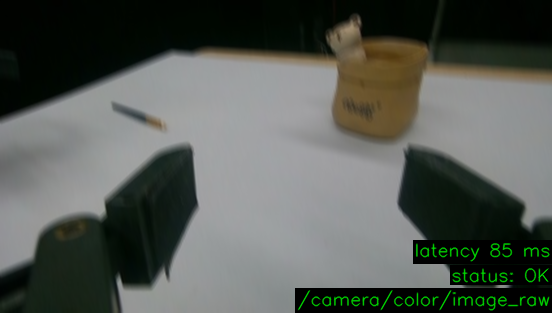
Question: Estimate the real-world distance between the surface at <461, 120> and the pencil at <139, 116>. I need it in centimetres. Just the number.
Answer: 39.1

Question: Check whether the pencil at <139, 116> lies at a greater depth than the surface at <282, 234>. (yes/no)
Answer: Yes.

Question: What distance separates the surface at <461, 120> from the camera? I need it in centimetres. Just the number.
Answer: 28.9

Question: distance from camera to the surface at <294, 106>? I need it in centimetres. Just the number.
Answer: 36.5

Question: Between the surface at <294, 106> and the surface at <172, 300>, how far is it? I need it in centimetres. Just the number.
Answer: 26.2

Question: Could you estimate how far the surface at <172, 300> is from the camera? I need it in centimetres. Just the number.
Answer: 17.1

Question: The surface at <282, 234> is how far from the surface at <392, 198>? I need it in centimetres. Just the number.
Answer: 8.7

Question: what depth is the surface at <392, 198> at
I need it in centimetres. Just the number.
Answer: 21.3

